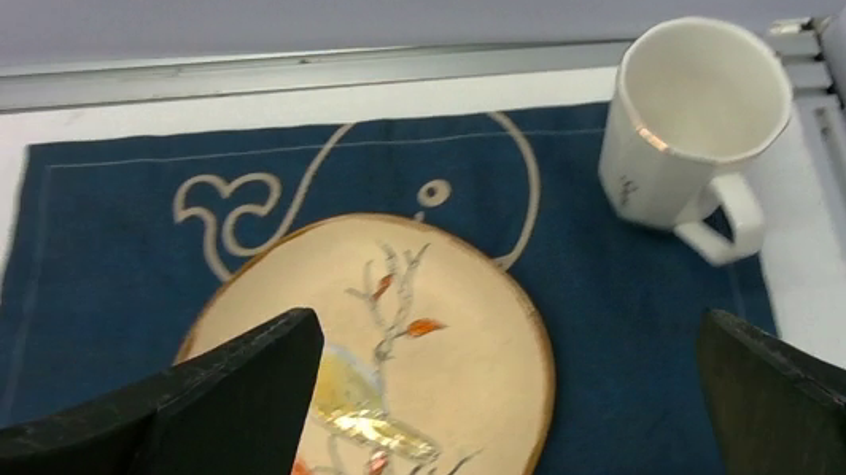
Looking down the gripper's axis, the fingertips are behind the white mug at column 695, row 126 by 18.4 cm.
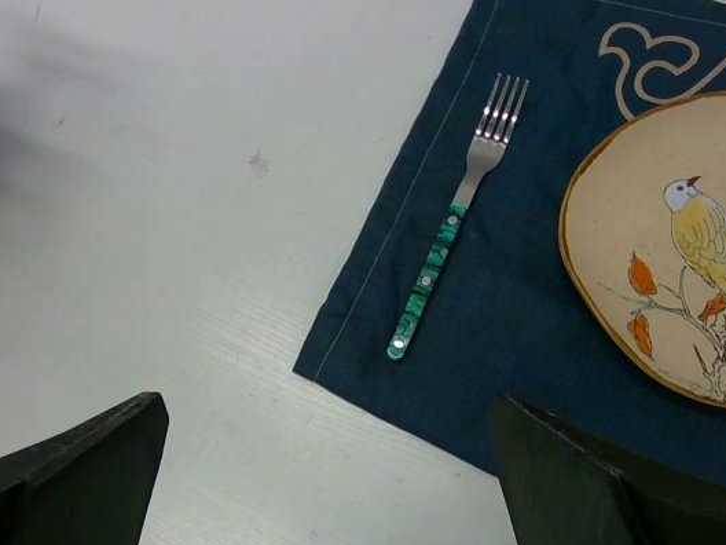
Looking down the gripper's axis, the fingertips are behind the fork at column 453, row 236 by 20.3 cm.
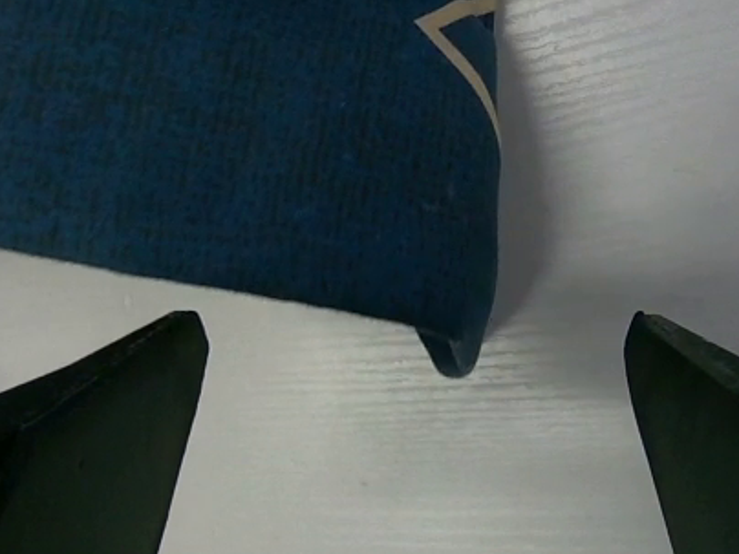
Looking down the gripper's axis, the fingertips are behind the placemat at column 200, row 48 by 4.2 cm.
